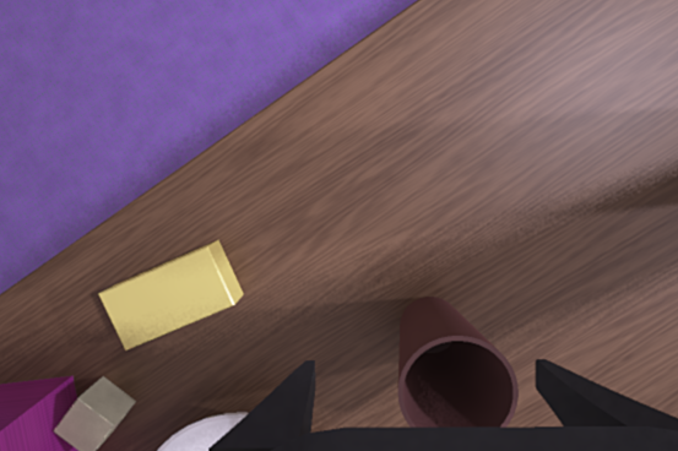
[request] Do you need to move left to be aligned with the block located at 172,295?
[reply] Yes
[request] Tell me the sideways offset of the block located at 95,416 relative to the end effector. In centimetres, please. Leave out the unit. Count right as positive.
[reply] -22.6
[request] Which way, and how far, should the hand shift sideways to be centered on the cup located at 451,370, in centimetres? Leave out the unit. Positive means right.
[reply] 5.5
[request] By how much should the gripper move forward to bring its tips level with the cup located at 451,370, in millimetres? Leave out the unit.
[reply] 182
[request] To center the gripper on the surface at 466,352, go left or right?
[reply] right
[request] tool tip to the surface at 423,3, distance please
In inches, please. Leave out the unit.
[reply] 11.5
